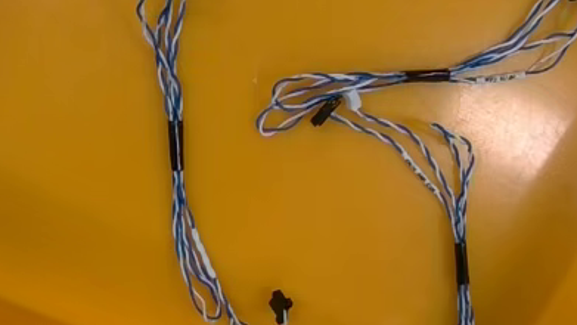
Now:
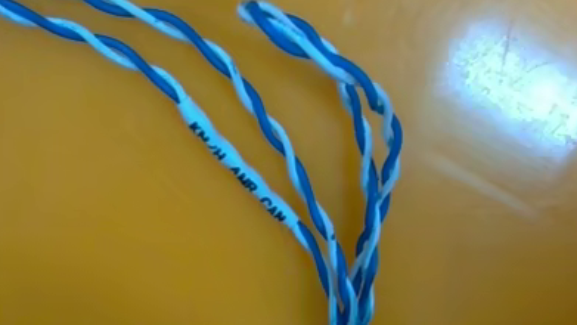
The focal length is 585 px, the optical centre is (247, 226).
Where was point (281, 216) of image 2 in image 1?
[433, 189]
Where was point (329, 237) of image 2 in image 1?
[451, 194]
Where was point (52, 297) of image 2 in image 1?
[353, 221]
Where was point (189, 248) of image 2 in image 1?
[401, 202]
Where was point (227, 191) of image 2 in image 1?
[415, 181]
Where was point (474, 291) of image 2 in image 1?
[501, 217]
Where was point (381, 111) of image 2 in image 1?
[466, 151]
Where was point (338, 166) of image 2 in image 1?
[452, 172]
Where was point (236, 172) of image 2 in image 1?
[419, 174]
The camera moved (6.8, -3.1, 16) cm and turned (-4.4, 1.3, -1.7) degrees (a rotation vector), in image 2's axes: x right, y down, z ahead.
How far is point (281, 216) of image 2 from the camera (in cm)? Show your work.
In image 1: (433, 189)
Lens distortion: small
With the camera's turn undone = (433, 189) rotated by (4.4, -1.3, 1.7) degrees = (421, 149)
Disparity in x = 421 - 281 = 140 px
Pixels from centre = 421 - 247 = 174 px
Depth = (focal length * move right - pixels from centre * move ahead) / disparity = (585 * 6.8 - 174 * 16) / 140 = (3978 - 2784) / 140 = 1194 / 140 = 8.5 cm
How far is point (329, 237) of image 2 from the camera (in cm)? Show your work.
In image 1: (451, 194)
Lens distortion: small
With the camera's turn undone = (451, 194) rotated by (4.4, -1.3, 1.7) degrees = (439, 155)
Disparity in x = 439 - 329 = 110 px
Pixels from centre = 439 - 247 = 192 px
Depth = (focal length * move right - pixels from centre * move ahead) / disparity = (585 * 6.8 - 192 * 16) / 110 = (3978 - 3072) / 110 = 906 / 110 = 8.2 cm
